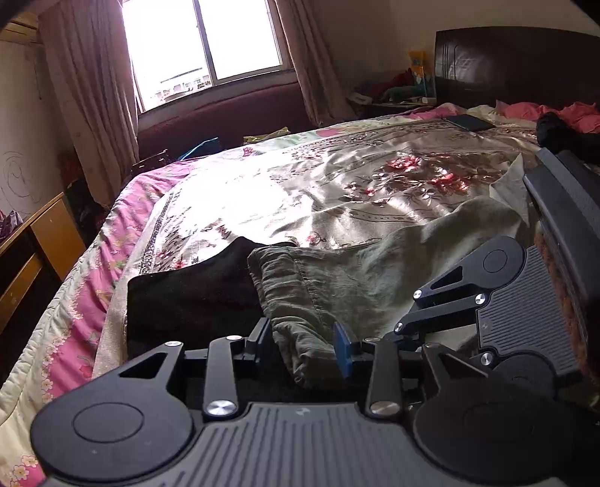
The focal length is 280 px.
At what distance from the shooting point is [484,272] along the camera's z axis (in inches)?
5.79

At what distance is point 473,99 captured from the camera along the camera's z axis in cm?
123.7

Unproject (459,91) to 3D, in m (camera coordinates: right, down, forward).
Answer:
(0.987, -1.055, 1.315)

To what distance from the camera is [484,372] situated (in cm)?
6.9

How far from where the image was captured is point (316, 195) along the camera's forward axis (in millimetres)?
575

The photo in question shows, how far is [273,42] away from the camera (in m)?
1.989

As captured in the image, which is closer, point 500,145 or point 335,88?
point 500,145

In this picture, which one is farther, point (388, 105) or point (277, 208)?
point (388, 105)

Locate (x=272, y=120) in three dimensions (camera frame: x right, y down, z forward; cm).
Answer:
(-24.6, -114.4, 209.1)

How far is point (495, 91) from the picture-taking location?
1071 millimetres

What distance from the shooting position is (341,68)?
2.021 metres

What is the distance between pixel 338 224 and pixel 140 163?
1.843 m

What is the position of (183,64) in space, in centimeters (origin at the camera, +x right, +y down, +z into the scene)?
(-106.5, -175.6, 188.5)

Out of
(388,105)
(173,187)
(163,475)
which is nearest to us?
(163,475)

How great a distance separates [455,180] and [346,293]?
0.437 metres

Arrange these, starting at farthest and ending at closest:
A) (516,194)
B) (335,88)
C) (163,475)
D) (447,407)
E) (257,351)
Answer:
(335,88) → (516,194) → (257,351) → (447,407) → (163,475)

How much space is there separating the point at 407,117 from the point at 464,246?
1226mm

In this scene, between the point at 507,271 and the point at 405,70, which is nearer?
the point at 507,271

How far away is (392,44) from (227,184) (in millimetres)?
2166

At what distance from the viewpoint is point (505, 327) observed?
114 mm

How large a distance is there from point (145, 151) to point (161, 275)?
2103mm

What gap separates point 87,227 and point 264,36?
2282 millimetres

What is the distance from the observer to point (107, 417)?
0.151ft
